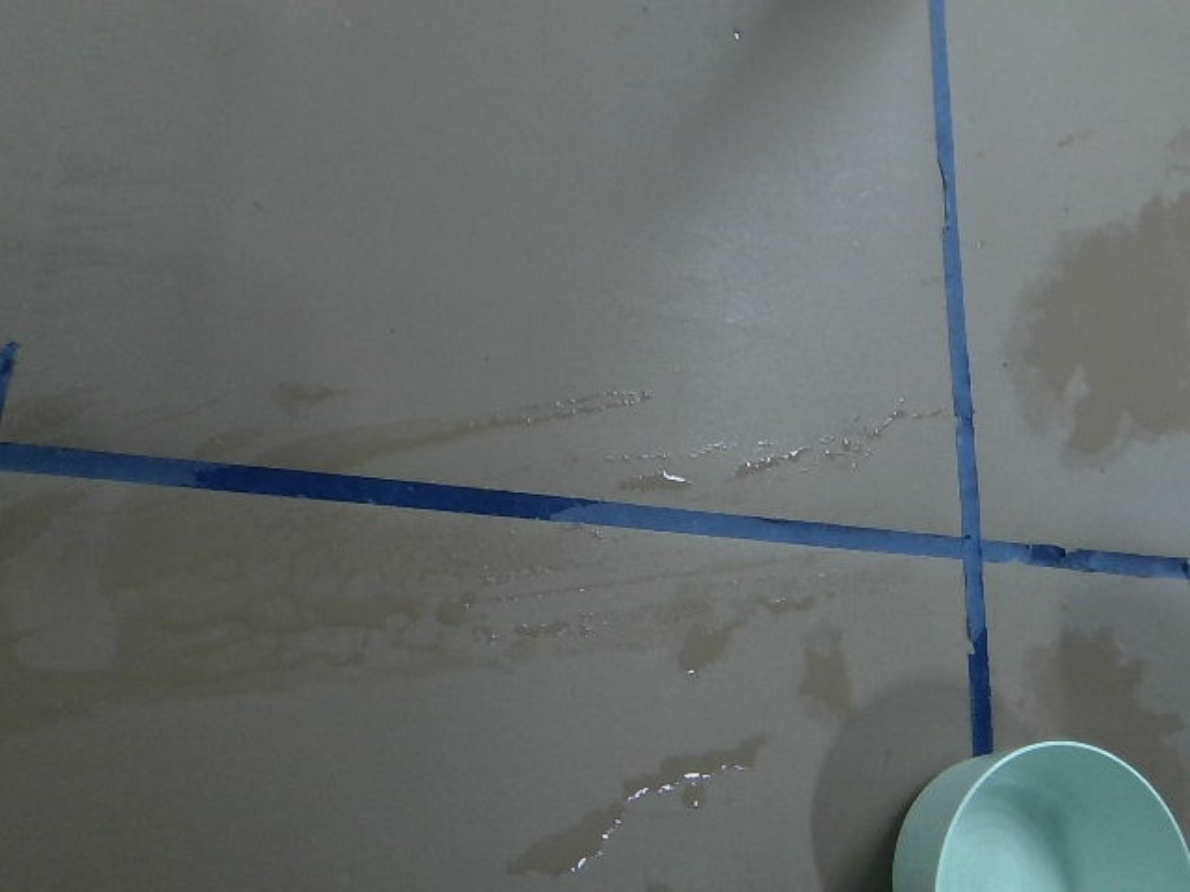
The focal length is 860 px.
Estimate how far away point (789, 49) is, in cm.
42.4
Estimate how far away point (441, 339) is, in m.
0.34
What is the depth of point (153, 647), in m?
0.29
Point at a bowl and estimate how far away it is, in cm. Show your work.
Position in the image: (1055, 816)
Endpoints: (906, 816), (1172, 816)
Size in the image = 1172 - 906 = 266 px
Physical size: about 10.4 cm
Depth = focal length * physical size / size in the image = 860 * 10.4 / 266 = 33.6 cm
